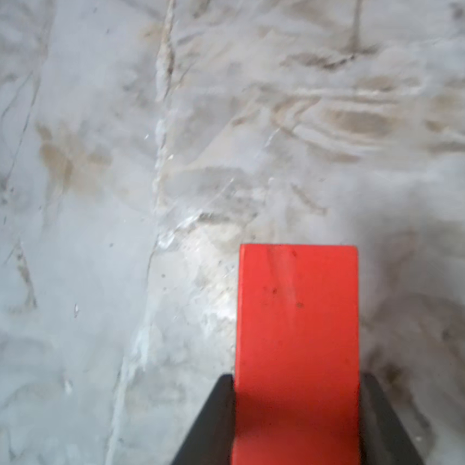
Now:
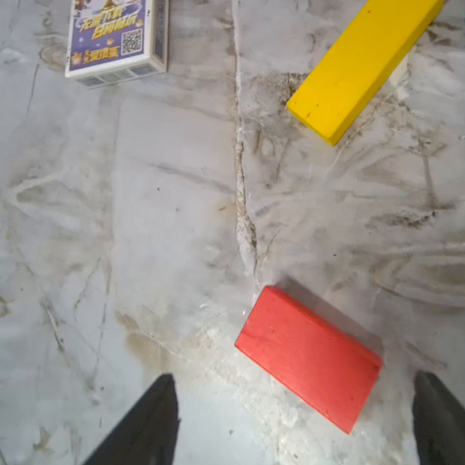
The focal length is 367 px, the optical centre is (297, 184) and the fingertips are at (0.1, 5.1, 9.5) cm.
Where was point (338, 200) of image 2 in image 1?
[260, 35]
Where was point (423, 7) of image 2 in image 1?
out of view
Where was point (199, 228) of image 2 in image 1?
[123, 51]
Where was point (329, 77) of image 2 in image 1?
out of view
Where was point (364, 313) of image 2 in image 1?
[258, 150]
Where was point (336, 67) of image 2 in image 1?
out of view
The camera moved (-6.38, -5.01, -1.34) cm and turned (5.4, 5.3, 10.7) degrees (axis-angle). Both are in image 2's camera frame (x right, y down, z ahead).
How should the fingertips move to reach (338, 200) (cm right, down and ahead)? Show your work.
Match in image 1: (260, 35)
Lens distortion: small
Without the rotation = (260, 35) rotated by (-5.4, -5.3, -10.7) degrees = (204, 84)
Disparity in x = 204 - 338 = -134 px
Pixels from centre = 204 - 297 = -93 px
Depth = (focal length * move right - pixels from centre * move ahead) / disparity = (367 * (-6.38) - (-93) * (-1.34)) / (-134) = (-2341.46 - 124.62) / (-134) = -2466.08 / (-134) = 18.4 cm
Right of the camera = (x - centre x) * depth / focal length = (338 - 297) * 18.4 / 367 = 2.1 cm
Down from the camera = (y - centre y) * depth / focal length = (200 - 184) * 18.4 / 367 = 0.8 cm
Offset = (right, down, depth) - fingertips = (2.1, 0.8, 18.4) - (0.1, 5.1, 9.5) = (2.0, -4.3, 8.9) cm
Would the fingertips close on that exact spot? no
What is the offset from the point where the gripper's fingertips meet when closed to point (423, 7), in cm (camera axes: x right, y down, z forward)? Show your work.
Match in image 1: out of view, so can't triangulate
Depth by eye ≈ 18.2 cm
Right of the camera ≈ 6.3 cm
Down from the camera ≈ -8.2 cm
Offset = (right, down, depth) - fingertips = (6.3, -8.2, 18.2) - (0.1, 5.1, 9.5) = (6.2, -13.3, 8.7) cm
Would the fingertips close on that exact spot? no
